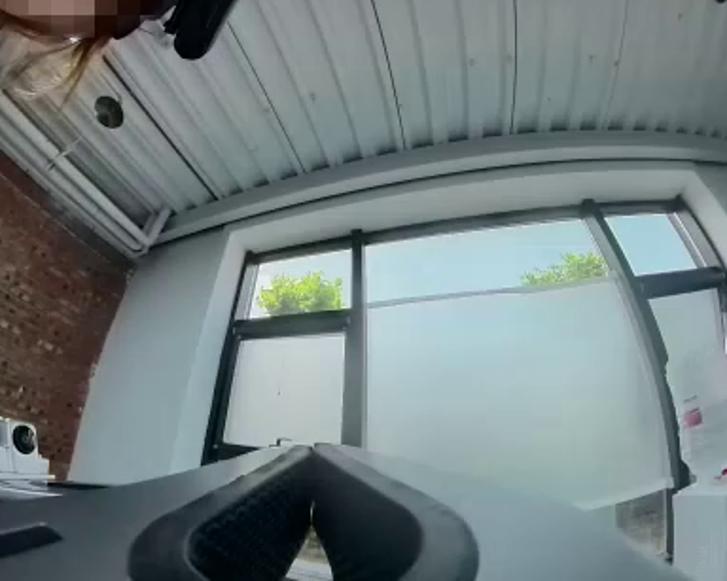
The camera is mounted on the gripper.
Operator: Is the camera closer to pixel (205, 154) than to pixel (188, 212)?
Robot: yep
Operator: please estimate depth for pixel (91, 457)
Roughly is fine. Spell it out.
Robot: one hundred twenty-four centimetres
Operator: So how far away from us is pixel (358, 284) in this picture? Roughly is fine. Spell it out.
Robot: one hundred eighty-six centimetres
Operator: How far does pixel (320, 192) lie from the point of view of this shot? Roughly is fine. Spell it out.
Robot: one hundred ninety-two centimetres
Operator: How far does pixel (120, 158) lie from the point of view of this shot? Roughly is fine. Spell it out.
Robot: one hundred sixty-four centimetres
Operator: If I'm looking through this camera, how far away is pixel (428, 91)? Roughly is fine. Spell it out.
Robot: one hundred fifty-five centimetres
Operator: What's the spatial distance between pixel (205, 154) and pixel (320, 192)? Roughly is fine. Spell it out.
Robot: ninety-two centimetres
